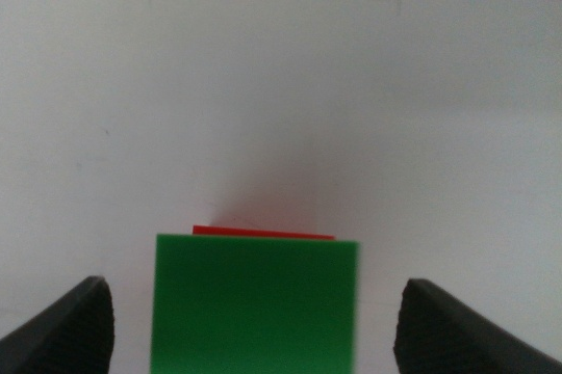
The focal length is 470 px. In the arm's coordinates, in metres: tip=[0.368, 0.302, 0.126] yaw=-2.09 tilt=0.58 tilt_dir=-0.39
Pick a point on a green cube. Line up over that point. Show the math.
Green cube: pixel (254, 301)
Going straight down, the gripper lands at: (251, 315)
Gap right in the image: about 0.000 m
Gap up in the image: about 0.004 m
Image right, in the arm's axes = (cos(yaw), sin(yaw)) = (cos(-2.09), sin(-2.09)) = (-0.496, -0.868)
Image up, in the arm's axes = (-sin(yaw), cos(yaw)) = (0.868, -0.496)
Move = gap right * image right + gap up * image up = 0.000 * (-0.496, -0.868) + 0.004 * (0.868, -0.496) = (0.003, -0.002) m
New position = tip + move = (0.368, 0.302) + (0.003, -0.002) = (0.371, 0.300) m
Length of the move = sqrt(0.003^2 + (-0.002)^2) = 0.004 m
Lined up before moving (within 0.02 m)? 0.004 < 0.02, so yes
